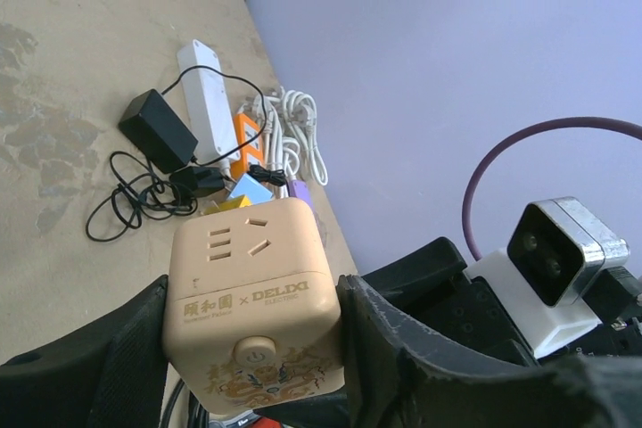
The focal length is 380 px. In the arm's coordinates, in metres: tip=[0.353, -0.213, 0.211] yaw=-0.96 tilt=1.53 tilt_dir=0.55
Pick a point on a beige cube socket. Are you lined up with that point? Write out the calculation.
Beige cube socket: pixel (253, 309)
Going straight down, the gripper lands at: (11, 364)
Gap right in the picture ≈ -0.024 m (measured parallel to the ground, though from here the point appears right of the landing spot)
Gap up in the picture ≈ -0.024 m (measured parallel to the ground, though from here the point appears above the landing spot)
Picture right, in the arm's axes = (cos(yaw), sin(yaw)) = (cos(-0.96), sin(-0.96)) = (0.574, -0.819)
Picture up, in the arm's axes = (-sin(yaw), cos(yaw)) = (0.819, 0.574)
Move = gap right * picture right + gap up * picture up = -0.024 * (0.574, -0.819) + (-0.024) * (0.819, 0.574) = (-0.033, 0.006) m
Goal = tip + move = (0.353, -0.213) + (-0.033, 0.006) = (0.320, -0.207) m
Length of the move = sqrt((-0.033)^2 + 0.006^2) = 0.034 m
Lined up (within 0.02 m)? 0.034 >= 0.02, so no
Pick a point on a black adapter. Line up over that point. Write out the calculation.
Black adapter: pixel (151, 125)
Going straight down, the gripper lands at: (11, 364)
Gap right in the picture ≈ 0.016 m
Gap up in the picture ≈ 0.218 m
Picture right, in the arm's axes = (cos(yaw), sin(yaw)) = (cos(-0.96), sin(-0.96)) = (0.574, -0.819)
Picture up, in the arm's axes = (-sin(yaw), cos(yaw)) = (0.819, 0.574)
Move = gap right * picture right + gap up * picture up = 0.016 * (0.574, -0.819) + 0.218 * (0.819, 0.574) = (0.188, 0.112) m
Goal = tip + move = (0.353, -0.213) + (0.188, 0.112) = (0.541, -0.101) m
Length of the move = sqrt(0.188^2 + 0.112^2) = 0.219 m
Already lined up (within 0.02 m)? 0.219 >= 0.02, so no
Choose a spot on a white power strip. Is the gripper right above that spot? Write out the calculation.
White power strip: pixel (209, 107)
Going straight down, the gripper lands at: (11, 364)
Gap right in the picture ≈ 0.079 m
Gap up in the picture ≈ 0.315 m
Picture right, in the arm's axes = (cos(yaw), sin(yaw)) = (cos(-0.96), sin(-0.96)) = (0.574, -0.819)
Picture up, in the arm's axes = (-sin(yaw), cos(yaw)) = (0.819, 0.574)
Move = gap right * picture right + gap up * picture up = 0.079 * (0.574, -0.819) + 0.315 * (0.819, 0.574) = (0.303, 0.116) m
Goal = tip + move = (0.353, -0.213) + (0.303, 0.116) = (0.656, -0.097) m
Length of the move = sqrt(0.303^2 + 0.116^2) = 0.324 m
Lined up (within 0.02 m)? 0.324 >= 0.02, so no
